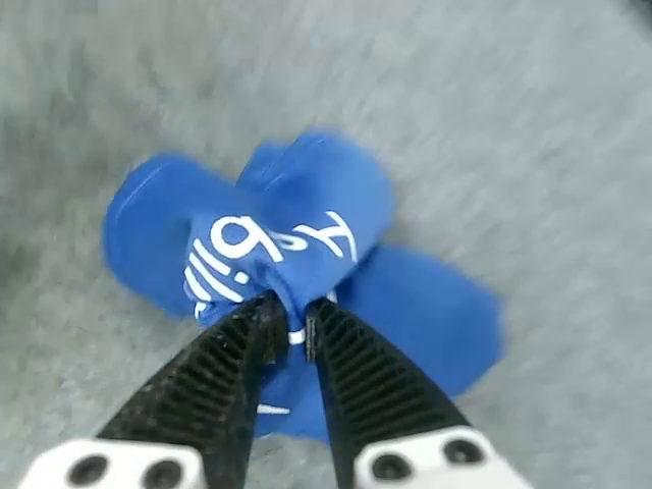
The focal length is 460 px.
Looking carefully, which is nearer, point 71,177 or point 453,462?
point 453,462

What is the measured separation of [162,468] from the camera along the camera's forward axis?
0.07m

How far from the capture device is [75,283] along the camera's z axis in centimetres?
22.5

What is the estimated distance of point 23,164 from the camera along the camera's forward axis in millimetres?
219

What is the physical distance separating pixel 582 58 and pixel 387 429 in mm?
313

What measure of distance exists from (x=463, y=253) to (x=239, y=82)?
162 millimetres

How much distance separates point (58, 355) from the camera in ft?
0.73

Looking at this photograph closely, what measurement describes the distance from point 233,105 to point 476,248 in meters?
0.16

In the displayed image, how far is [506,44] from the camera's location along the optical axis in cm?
29.0

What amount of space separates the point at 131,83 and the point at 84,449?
0.20 m

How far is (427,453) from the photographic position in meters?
0.08

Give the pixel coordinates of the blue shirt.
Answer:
(295, 229)

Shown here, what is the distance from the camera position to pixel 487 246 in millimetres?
284

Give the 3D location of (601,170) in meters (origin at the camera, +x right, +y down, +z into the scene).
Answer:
(0.186, -0.045, 0.307)

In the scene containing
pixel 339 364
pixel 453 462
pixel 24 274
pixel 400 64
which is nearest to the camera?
pixel 453 462

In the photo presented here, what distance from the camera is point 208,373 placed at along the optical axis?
9.7 centimetres

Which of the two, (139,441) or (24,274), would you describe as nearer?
(139,441)

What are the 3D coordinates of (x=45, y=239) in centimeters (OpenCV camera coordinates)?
(-13.1, 0.1, 22.1)
